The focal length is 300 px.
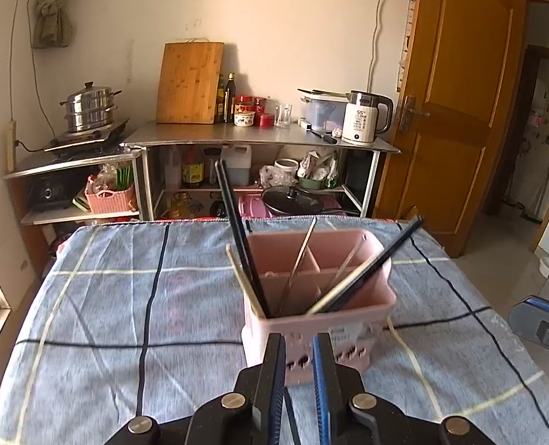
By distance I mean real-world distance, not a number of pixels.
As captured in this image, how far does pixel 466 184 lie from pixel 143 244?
1741mm

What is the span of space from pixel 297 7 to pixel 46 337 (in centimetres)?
167.8

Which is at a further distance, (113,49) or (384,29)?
(384,29)

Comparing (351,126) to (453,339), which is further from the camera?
(351,126)

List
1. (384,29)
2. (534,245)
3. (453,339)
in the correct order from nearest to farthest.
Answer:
1. (453,339)
2. (384,29)
3. (534,245)

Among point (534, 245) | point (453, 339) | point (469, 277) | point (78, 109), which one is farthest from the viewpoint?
point (534, 245)

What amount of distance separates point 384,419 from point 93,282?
480mm

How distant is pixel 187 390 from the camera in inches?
11.03

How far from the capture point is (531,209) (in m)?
2.788

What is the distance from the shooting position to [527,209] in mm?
2744

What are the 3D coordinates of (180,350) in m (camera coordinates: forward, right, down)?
(0.327, -0.115, 0.149)

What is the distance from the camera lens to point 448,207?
161.3 centimetres

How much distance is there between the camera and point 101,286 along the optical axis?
1.356ft

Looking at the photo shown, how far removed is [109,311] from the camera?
0.369 metres

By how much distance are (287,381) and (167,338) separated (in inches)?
6.23

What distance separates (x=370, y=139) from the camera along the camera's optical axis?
1.243 metres

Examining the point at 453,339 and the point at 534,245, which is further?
the point at 534,245

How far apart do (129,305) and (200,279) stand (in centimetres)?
11.6

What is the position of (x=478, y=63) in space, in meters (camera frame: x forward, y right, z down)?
(1.173, 1.026, -0.895)

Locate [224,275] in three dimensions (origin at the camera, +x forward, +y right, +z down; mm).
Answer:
(458, -77, 80)

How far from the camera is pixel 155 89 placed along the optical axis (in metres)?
1.406

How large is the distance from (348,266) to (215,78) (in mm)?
1348

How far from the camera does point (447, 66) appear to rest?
3.885 feet
